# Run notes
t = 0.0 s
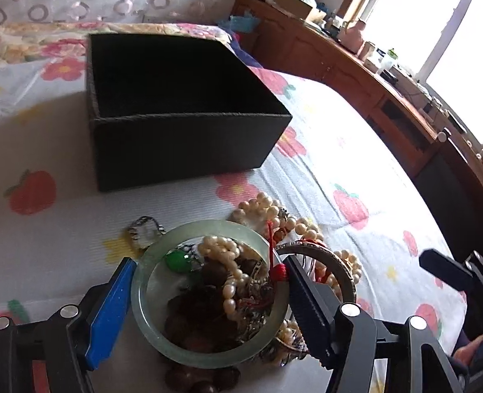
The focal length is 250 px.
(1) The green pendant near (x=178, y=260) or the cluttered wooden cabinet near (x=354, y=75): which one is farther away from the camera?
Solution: The cluttered wooden cabinet is further away.
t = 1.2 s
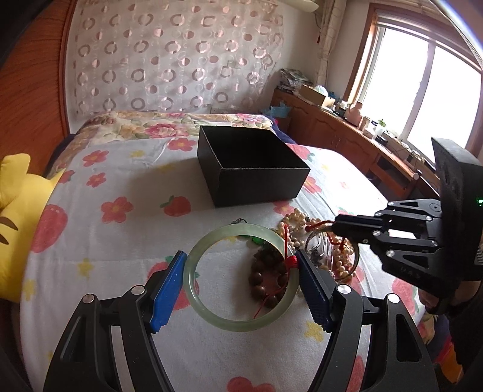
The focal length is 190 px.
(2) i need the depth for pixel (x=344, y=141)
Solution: Roughly 131.4 centimetres from the viewpoint.
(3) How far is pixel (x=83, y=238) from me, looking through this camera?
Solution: Maybe 14.8 centimetres.
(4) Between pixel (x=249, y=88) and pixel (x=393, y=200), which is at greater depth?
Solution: It's pixel (x=249, y=88).
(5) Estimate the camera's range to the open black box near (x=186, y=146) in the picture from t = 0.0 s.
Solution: 14.0 centimetres from the camera.
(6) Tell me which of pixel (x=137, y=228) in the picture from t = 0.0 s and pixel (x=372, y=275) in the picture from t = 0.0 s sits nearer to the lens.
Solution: Pixel (x=137, y=228) in the picture from t = 0.0 s is the nearer one.
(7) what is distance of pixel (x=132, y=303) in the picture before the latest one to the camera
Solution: Its depth is about 9.6 centimetres.
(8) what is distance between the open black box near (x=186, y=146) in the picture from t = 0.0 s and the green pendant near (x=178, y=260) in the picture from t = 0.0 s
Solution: Roughly 6.4 centimetres in a straight line.
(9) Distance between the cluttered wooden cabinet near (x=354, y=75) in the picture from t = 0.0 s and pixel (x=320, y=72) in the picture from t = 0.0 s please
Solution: roughly 23.7 centimetres
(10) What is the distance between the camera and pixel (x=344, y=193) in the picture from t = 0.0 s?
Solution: It's roughly 24.3 centimetres from the lens.
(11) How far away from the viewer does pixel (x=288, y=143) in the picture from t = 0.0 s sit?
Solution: Roughly 25.3 centimetres.
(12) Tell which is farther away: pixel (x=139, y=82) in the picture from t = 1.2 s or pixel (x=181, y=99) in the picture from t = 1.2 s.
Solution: Pixel (x=181, y=99) in the picture from t = 1.2 s is farther.
